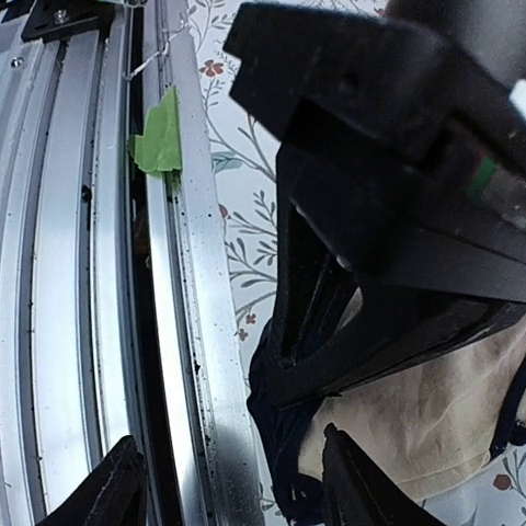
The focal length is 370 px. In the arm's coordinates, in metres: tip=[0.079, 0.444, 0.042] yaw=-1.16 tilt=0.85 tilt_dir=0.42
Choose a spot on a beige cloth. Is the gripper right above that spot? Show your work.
Beige cloth: at (422, 421)
Going straight down, the gripper lands at: (235, 439)
Error right in the image: about 0.068 m
Error up in the image: about 0.001 m
Image right, in the arm's axes = (cos(yaw), sin(yaw)) = (cos(-1.16), sin(-1.16)) = (0.399, -0.917)
Image up, in the arm's axes = (-sin(yaw), cos(yaw)) = (0.917, 0.399)
Move = error right * image right + error up * image up = 0.068 * (0.399, -0.917) + 0.001 * (0.917, 0.399) = (0.028, -0.062) m
Goal = tip + move = (0.079, 0.444) + (0.028, -0.062) = (0.107, 0.382) m
Length of the move = sqrt(0.028^2 + (-0.062)^2) = 0.068 m
Lined up (within 0.02 m)? 0.068 >= 0.02, so no
